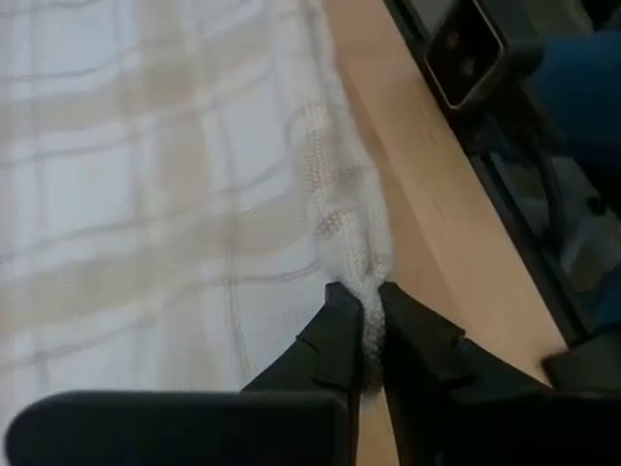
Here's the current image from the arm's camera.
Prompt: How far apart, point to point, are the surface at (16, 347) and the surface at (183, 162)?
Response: 9.2cm.

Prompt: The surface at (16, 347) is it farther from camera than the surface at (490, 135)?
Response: No.

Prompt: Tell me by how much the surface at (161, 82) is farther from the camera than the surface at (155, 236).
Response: 2.6cm.

